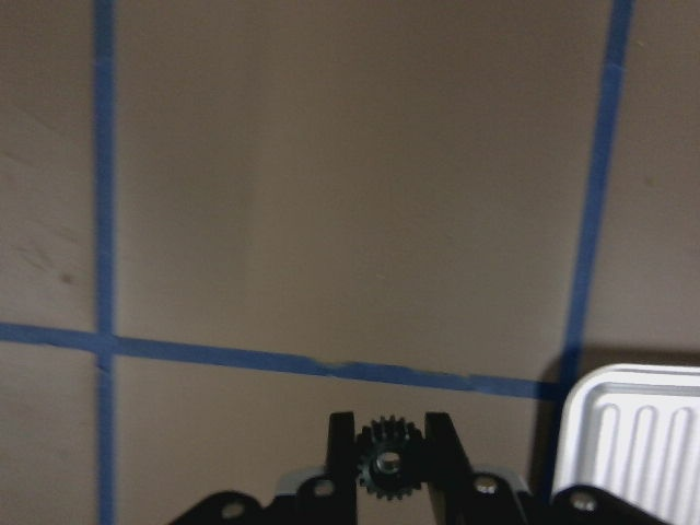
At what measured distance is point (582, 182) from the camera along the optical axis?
0.248 meters

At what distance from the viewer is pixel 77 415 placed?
26.6cm

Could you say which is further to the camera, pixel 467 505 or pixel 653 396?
pixel 653 396

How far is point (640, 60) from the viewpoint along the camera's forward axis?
0.779 ft

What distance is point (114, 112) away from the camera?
9.36 inches

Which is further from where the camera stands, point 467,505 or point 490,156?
point 490,156

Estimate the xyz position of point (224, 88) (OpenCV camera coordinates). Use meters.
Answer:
(-0.059, -0.081, 0.236)

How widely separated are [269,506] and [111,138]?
0.638 ft

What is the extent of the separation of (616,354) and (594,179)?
92 millimetres

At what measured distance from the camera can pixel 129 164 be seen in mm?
242

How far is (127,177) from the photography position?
24.3 cm

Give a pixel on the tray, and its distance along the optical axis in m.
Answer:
[641, 439], 0.271 m

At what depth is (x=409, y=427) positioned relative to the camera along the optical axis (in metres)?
0.148

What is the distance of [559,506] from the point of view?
0.342 ft

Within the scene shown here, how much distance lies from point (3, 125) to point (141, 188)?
2.74 inches

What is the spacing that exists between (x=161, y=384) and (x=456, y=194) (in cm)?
17.9

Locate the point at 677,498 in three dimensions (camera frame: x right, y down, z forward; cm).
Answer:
(17.9, 13.0, 27.8)

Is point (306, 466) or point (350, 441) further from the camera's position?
point (306, 466)
